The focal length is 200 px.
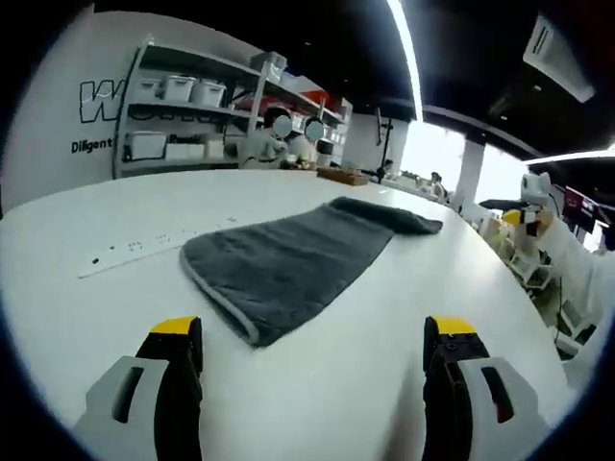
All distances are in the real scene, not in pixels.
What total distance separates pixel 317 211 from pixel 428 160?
594.6 centimetres

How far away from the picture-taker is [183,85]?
118.6cm

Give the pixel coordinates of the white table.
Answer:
[384, 375]

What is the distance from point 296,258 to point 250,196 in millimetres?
311

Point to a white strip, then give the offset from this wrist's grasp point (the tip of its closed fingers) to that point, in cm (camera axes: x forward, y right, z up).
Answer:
[144,248], offset (5.9, -19.7, 2.9)

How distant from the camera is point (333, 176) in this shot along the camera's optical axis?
1200mm

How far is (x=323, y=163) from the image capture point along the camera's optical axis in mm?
4148

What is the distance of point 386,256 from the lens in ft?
0.978

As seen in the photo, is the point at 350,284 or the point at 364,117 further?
the point at 364,117

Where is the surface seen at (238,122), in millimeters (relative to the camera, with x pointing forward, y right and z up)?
(2519, -1050, 1561)

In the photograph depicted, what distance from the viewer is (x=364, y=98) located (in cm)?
458.2

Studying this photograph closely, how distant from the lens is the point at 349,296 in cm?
19.3

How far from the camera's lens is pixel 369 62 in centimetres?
277.0

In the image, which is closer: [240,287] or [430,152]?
[240,287]

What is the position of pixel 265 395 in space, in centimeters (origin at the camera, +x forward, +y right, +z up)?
(8.5, -2.6, -9.3)

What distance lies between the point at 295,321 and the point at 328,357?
0.123ft

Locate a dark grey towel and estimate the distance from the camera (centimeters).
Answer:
(279, 264), 21.2 centimeters

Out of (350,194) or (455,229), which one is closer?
(455,229)

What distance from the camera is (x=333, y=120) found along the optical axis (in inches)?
166.83

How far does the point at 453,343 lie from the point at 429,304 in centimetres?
13.9
